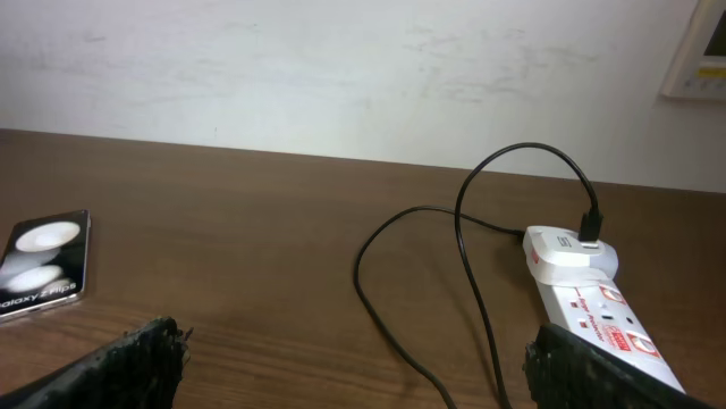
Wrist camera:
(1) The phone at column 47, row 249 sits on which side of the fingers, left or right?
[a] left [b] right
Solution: [a] left
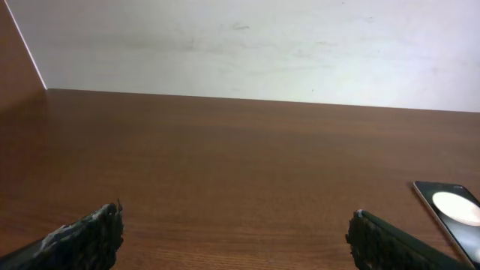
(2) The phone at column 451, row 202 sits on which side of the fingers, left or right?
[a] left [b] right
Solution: [b] right
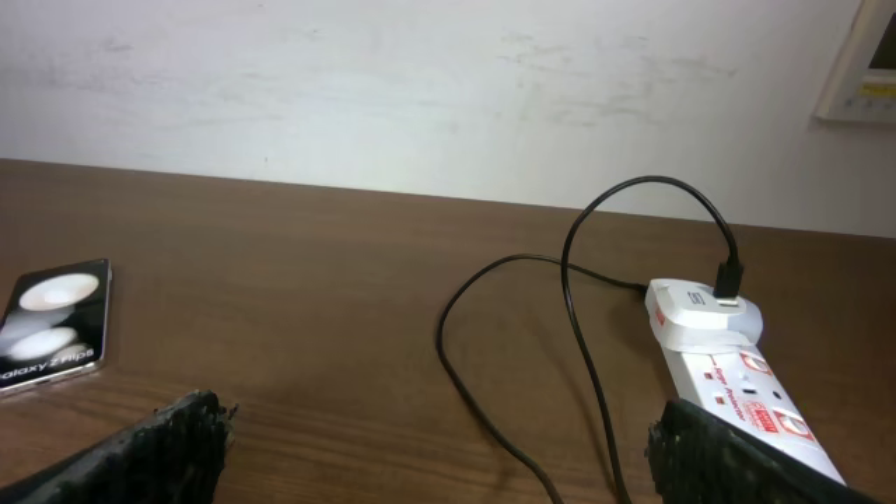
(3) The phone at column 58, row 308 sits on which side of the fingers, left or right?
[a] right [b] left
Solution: [b] left
